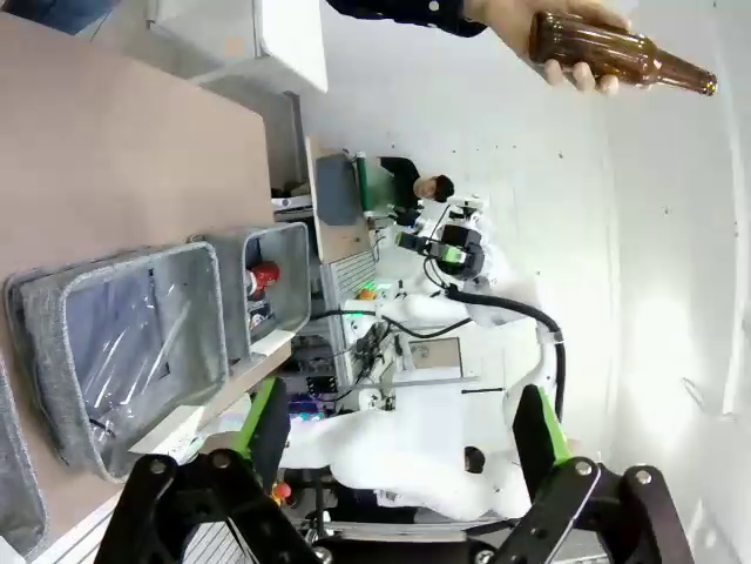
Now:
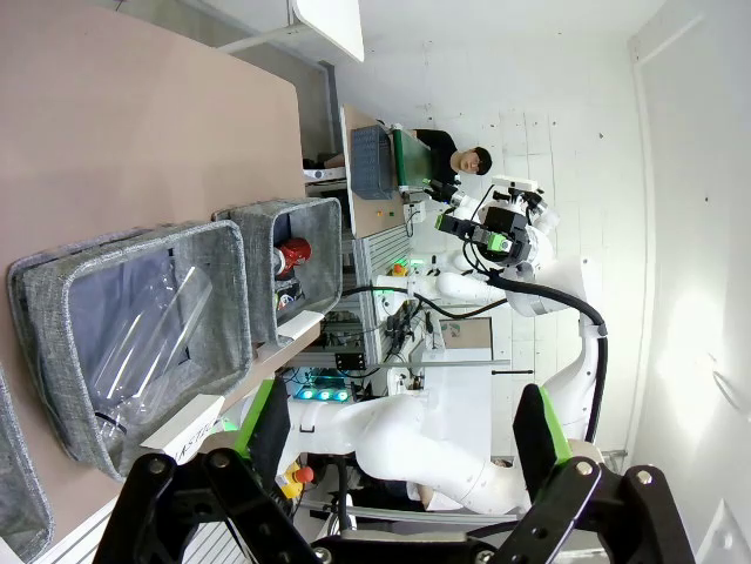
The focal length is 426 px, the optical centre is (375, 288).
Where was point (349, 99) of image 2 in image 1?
[314, 128]
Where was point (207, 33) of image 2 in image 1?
[177, 65]
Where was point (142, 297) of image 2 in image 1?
[126, 315]
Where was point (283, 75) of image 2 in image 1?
[251, 106]
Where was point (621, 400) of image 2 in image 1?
[593, 412]
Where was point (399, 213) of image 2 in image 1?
[365, 238]
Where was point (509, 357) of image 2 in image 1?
[479, 376]
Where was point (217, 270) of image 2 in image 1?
[194, 289]
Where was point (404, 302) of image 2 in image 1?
[372, 325]
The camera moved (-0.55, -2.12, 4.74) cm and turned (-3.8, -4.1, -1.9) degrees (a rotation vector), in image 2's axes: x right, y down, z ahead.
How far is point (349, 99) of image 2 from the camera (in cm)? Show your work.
Match in image 1: (314, 128)
Lens distortion: too large to triangulate
Depth by eye ≈ 324.6 cm
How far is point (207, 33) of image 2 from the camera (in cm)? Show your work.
Match in image 1: (177, 65)
Lens distortion: too large to triangulate
Depth by eye ≈ 182.9 cm
